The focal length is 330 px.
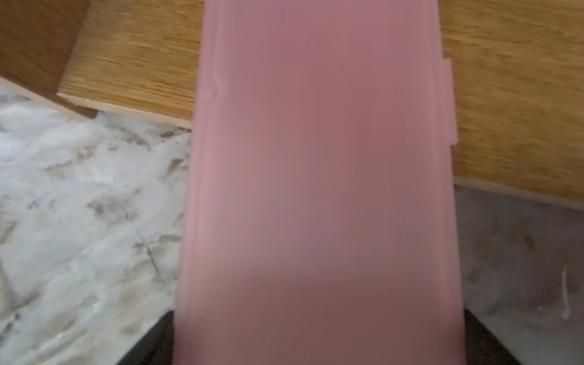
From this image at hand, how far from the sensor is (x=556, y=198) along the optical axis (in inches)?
4.04

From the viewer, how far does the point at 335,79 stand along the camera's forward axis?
0.093 m

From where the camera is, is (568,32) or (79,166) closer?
(568,32)

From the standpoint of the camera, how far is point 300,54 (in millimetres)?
95

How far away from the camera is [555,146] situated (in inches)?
4.06

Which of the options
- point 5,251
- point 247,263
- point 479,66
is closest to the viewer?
point 247,263

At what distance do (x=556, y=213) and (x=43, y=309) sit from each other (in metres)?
0.198

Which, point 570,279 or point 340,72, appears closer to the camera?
point 340,72

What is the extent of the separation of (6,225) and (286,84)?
0.418 ft

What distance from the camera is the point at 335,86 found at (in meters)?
0.093

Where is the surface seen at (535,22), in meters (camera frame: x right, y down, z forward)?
(0.091, -0.055, 0.109)

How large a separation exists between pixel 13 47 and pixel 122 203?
0.061 metres

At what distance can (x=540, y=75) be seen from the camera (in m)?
0.106

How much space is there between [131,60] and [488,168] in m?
0.132

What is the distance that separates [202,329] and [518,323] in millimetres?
109

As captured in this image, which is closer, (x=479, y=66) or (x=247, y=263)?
(x=247, y=263)

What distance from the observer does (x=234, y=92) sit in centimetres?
9.5

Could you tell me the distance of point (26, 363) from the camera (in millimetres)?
134

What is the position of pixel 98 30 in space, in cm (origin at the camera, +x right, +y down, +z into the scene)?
(-7.3, -5.4, 12.5)

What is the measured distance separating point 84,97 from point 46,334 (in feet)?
0.269

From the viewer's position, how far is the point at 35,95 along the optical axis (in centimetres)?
11.9

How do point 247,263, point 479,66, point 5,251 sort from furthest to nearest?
1. point 5,251
2. point 479,66
3. point 247,263

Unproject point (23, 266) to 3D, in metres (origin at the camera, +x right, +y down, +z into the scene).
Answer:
(-0.102, 0.029, 0.139)
